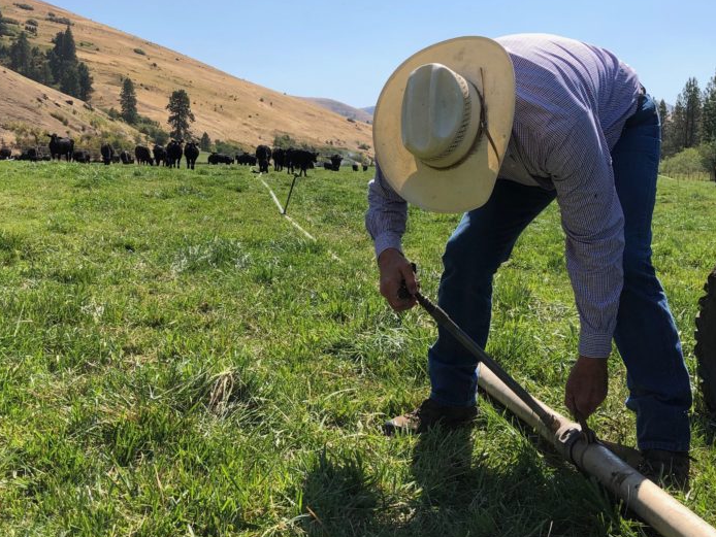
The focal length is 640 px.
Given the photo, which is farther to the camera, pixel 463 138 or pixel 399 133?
pixel 399 133

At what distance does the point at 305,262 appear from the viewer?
23.6ft

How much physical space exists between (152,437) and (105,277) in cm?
337

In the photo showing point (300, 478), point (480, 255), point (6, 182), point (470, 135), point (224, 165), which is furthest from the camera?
point (224, 165)

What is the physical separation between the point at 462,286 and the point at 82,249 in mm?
5406

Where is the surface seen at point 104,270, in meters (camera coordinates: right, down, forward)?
(-2.54, 0.02, 6.18)

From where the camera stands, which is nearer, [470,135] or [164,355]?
[470,135]

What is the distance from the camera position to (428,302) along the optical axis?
301cm

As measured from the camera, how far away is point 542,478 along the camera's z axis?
278cm

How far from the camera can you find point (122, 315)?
4.78 meters

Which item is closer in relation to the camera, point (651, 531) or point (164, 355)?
point (651, 531)

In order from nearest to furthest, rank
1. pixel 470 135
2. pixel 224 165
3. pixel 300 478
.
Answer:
pixel 470 135
pixel 300 478
pixel 224 165

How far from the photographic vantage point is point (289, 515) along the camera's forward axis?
2437mm

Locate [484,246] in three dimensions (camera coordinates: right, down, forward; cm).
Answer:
(61, -11, 316)

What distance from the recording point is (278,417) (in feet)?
10.7

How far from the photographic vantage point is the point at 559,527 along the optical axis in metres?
2.51

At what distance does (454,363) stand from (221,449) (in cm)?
123

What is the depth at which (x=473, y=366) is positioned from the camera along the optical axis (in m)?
3.25

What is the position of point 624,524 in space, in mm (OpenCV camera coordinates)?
(955, 922, 2375)

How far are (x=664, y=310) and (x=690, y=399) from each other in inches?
16.5

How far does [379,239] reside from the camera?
119 inches

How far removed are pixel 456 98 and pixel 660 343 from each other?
1517 millimetres

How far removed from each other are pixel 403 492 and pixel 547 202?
152cm
